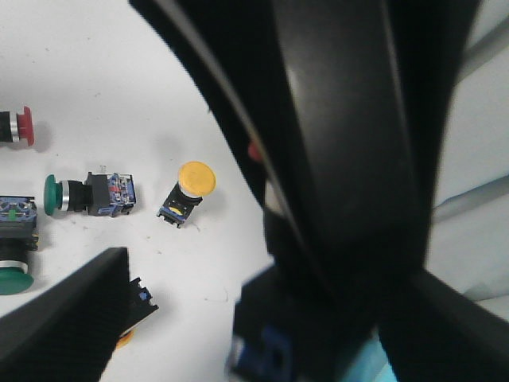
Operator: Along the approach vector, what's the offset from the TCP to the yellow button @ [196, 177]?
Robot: 9.9 in
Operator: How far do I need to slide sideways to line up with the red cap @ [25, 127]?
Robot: 8.5 in left
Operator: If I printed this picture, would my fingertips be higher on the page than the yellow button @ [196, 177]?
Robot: no
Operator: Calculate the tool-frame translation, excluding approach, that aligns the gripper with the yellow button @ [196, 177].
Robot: 2.2 in left, 2.2 in down
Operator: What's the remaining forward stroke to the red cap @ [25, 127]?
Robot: 10.7 in
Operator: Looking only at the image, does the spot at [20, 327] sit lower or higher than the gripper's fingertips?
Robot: lower
